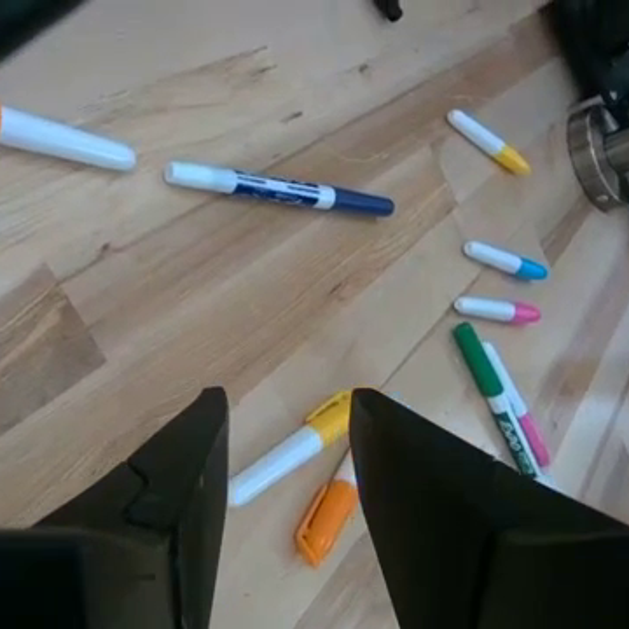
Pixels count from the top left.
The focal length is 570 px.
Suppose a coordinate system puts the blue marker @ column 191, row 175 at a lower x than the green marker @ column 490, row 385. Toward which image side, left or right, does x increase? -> right
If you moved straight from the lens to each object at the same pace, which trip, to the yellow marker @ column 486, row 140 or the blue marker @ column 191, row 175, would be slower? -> the yellow marker
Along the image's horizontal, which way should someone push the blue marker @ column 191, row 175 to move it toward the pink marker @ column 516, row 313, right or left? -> right
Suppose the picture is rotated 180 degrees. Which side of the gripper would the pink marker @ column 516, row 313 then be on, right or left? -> left
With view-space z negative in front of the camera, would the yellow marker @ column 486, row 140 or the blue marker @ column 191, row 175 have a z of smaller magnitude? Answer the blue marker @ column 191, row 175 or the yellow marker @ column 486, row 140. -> the blue marker
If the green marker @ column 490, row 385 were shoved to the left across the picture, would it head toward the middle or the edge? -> the middle
